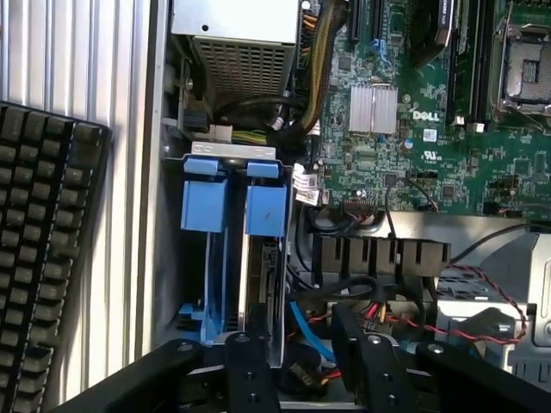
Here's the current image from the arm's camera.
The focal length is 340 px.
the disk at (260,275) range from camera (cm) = 19.0
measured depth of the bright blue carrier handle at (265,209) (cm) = 18.2
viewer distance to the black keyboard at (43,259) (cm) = 30.1
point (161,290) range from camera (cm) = 20.2
